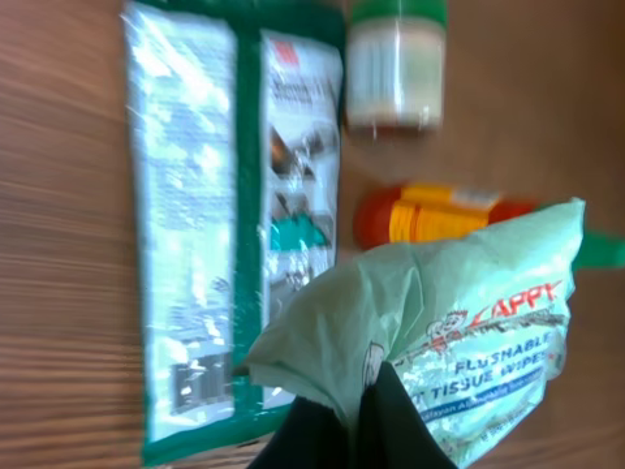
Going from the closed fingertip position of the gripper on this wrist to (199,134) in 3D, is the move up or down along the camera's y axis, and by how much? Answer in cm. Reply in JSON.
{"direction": "up", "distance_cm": 9.0}

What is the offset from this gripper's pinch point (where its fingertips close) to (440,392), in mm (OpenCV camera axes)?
(26, 8, 15)

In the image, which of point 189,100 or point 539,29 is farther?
point 539,29

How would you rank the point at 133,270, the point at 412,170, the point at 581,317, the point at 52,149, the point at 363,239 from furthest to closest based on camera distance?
the point at 581,317, the point at 412,170, the point at 363,239, the point at 133,270, the point at 52,149

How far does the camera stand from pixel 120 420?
0.253 meters

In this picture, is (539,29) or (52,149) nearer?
(52,149)

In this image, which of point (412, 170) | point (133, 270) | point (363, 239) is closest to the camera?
point (133, 270)

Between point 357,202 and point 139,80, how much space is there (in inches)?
6.42

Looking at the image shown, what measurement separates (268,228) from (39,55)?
0.473 ft

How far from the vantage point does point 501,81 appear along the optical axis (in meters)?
0.391

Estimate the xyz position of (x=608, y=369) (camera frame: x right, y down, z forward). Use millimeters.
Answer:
(434, 198, 575)

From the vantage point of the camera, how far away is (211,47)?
0.244m

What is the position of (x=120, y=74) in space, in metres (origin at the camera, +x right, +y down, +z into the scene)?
(-0.102, -0.085, 0.236)

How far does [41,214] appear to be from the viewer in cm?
22.5

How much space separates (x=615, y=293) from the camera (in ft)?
1.833

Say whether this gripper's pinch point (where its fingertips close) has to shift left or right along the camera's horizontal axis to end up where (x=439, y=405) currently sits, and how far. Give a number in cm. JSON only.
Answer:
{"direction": "right", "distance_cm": 2.6}

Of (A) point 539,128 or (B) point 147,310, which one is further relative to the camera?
(A) point 539,128

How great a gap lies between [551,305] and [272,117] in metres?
0.191

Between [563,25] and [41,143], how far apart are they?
19.42 inches

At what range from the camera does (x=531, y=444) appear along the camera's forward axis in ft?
1.599

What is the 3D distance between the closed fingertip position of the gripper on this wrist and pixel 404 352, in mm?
16

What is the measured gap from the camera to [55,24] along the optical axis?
220 millimetres

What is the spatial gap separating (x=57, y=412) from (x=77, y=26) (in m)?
0.201

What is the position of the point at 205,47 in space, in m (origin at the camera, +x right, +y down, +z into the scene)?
(-0.059, -0.104, 0.242)

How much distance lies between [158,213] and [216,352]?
0.090 m

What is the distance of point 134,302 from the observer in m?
0.250

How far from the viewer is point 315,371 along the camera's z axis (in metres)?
0.081
